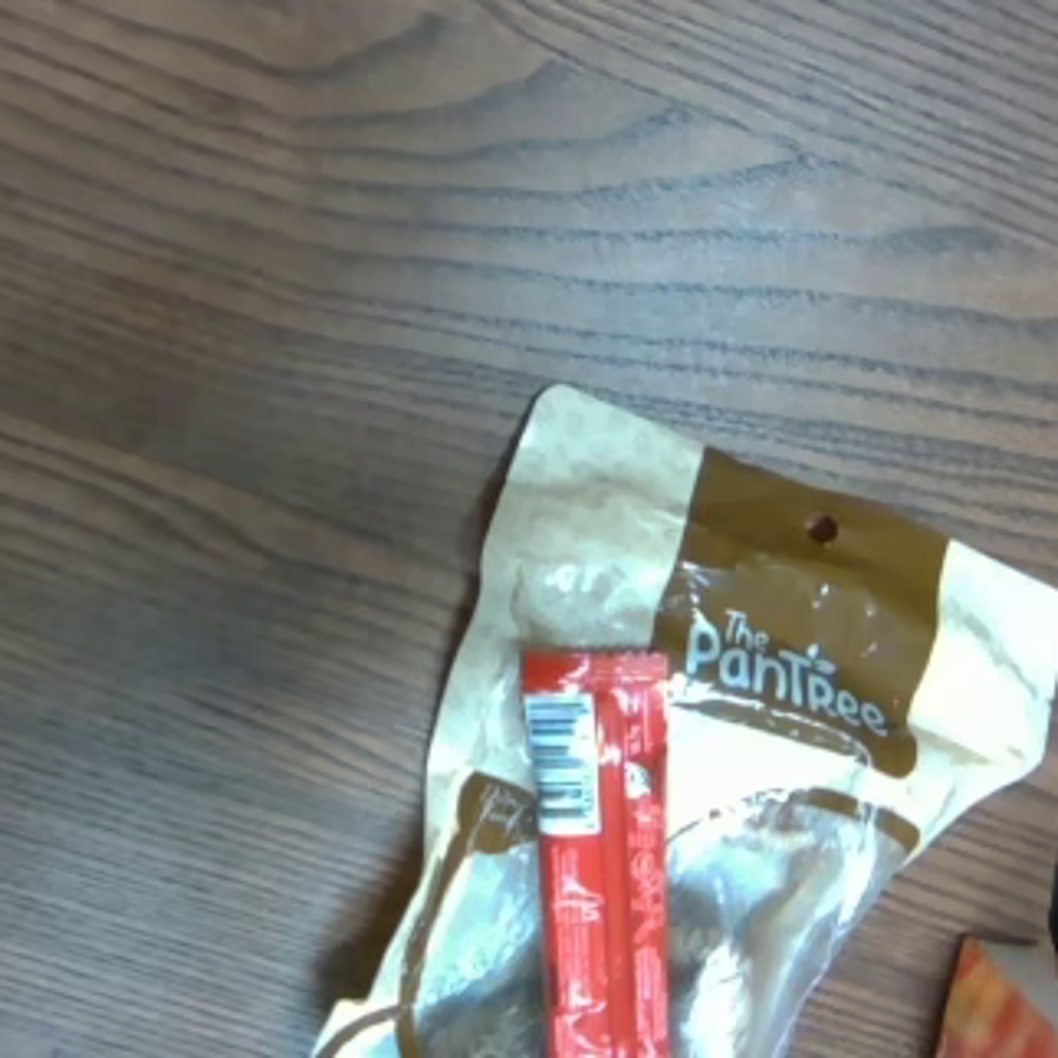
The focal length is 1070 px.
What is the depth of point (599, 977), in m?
0.247
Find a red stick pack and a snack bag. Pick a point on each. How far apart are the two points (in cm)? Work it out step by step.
Red stick pack: at (593, 691), depth ~ 24.4 cm
Snack bag: at (855, 642), depth ~ 25.7 cm
Offset across the image ~ 6.5 cm
Depth offset = 25.7 - 24.4 = 1.3 cm
Distance = sqrt(offset across the image**2 + depth offset**2) = sqrt(6.5**2 + 1.3**2) = 6.6 cm
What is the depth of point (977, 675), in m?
0.264
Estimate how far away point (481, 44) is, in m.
0.249
